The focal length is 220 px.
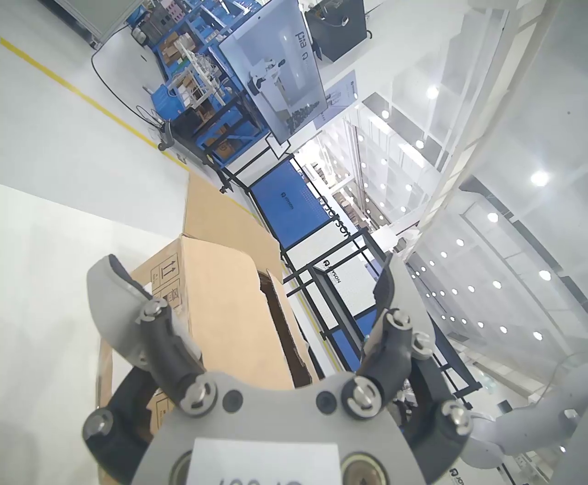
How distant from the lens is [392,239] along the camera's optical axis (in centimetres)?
589.3

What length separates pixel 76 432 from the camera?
201mm

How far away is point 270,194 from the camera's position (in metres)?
3.76

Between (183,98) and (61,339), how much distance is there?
3.19m

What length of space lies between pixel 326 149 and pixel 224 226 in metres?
6.78

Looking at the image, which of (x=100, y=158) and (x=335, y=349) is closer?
(x=100, y=158)

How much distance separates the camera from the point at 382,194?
6.19 meters

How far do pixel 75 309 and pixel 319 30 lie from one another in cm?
389.8

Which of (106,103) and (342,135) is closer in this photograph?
(106,103)

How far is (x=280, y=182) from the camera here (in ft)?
12.25

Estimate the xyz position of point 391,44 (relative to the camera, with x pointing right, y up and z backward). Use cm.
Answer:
(155.8, 285.7, -291.5)

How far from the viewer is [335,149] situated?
20.762 ft

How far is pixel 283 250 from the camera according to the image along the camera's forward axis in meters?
3.48

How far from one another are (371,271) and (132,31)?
18.609ft

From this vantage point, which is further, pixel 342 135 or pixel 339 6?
pixel 342 135

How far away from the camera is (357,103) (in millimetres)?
3612

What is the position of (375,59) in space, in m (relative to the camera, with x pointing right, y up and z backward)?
(1.361, 2.696, -3.016)

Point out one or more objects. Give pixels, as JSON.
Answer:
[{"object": "box", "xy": [221, 293]}]
